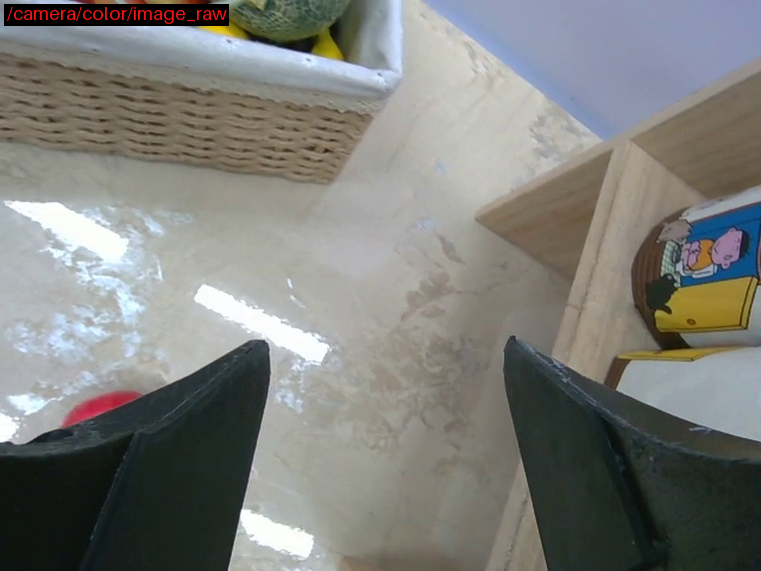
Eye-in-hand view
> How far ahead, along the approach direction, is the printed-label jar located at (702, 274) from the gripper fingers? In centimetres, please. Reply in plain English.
9.8 cm more.
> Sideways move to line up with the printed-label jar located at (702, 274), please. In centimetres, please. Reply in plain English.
Looks like 18.2 cm to the right.
